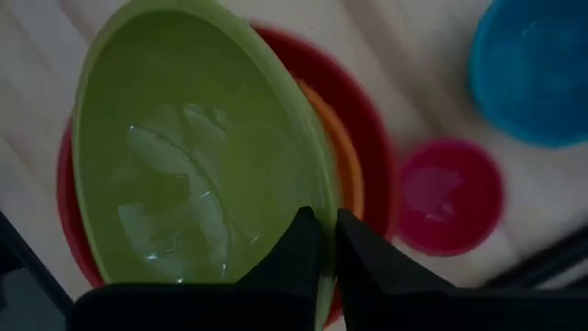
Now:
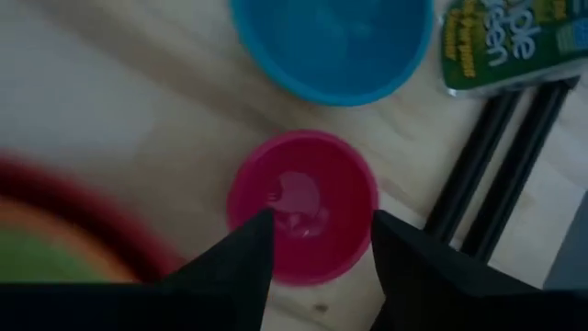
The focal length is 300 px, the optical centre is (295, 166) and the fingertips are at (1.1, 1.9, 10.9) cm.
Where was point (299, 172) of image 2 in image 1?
[452, 171]
